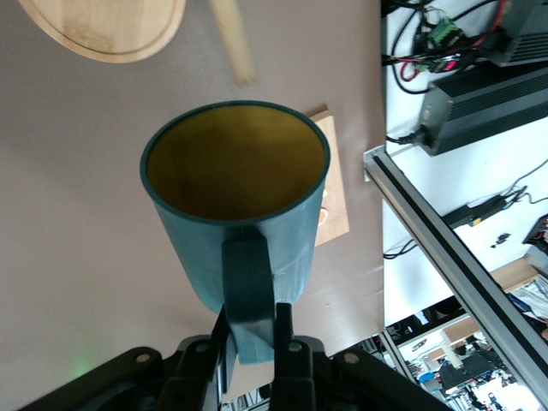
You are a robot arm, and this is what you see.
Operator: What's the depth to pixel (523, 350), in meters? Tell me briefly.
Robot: Approximately 0.368 metres.
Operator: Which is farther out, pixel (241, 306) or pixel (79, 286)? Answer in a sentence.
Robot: I think pixel (79, 286).
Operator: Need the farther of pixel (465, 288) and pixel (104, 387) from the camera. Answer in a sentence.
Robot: Pixel (465, 288) is further away.
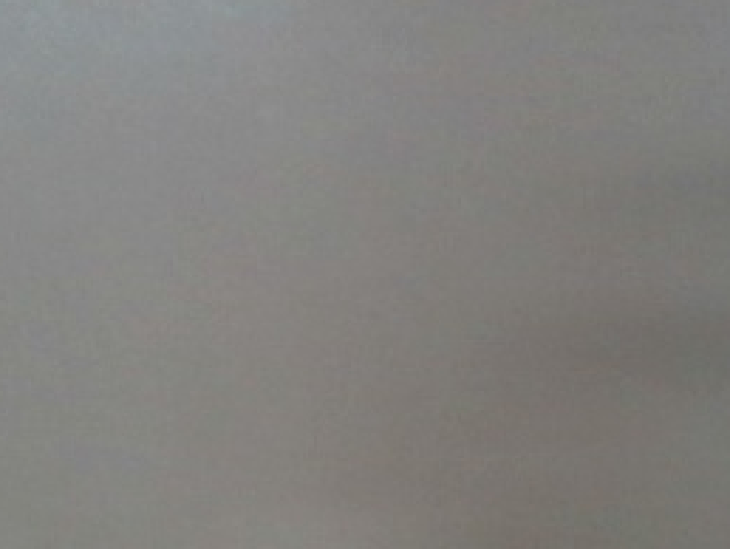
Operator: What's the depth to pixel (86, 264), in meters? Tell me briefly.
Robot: Approximately 0.656 metres.
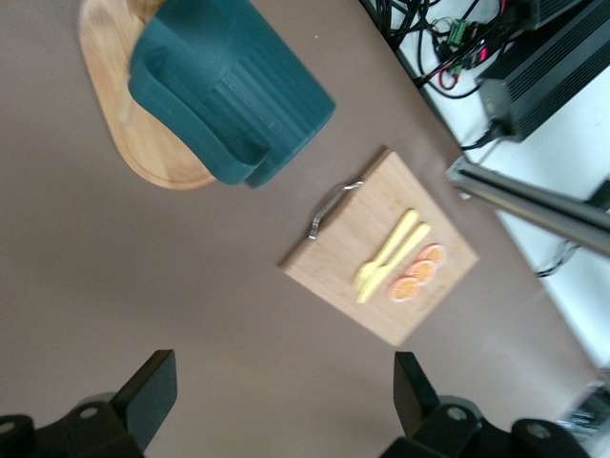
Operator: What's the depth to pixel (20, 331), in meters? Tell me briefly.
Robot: Approximately 0.446 metres.
